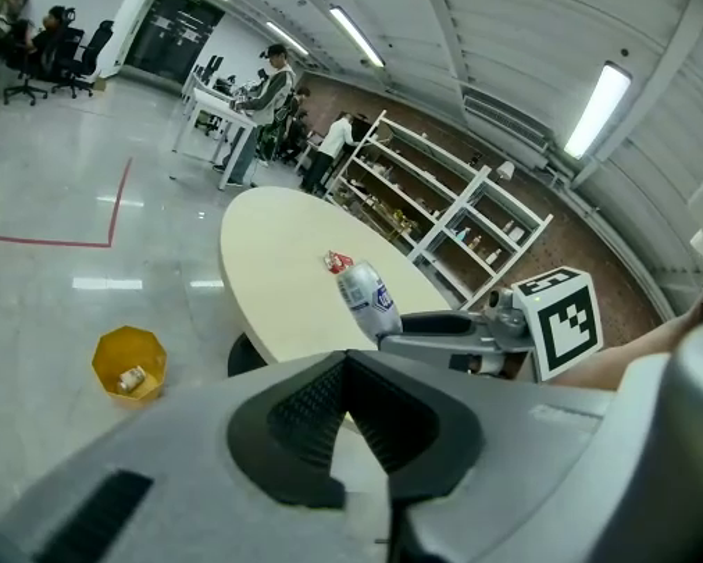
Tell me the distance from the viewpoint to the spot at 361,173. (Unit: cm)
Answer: 379.6 centimetres
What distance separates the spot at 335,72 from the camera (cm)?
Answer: 399.9 centimetres
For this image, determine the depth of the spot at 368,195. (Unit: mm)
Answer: 3352 millimetres
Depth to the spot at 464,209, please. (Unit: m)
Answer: 2.683 metres
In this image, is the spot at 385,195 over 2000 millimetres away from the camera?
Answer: yep
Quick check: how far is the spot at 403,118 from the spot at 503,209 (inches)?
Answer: 102.1 inches
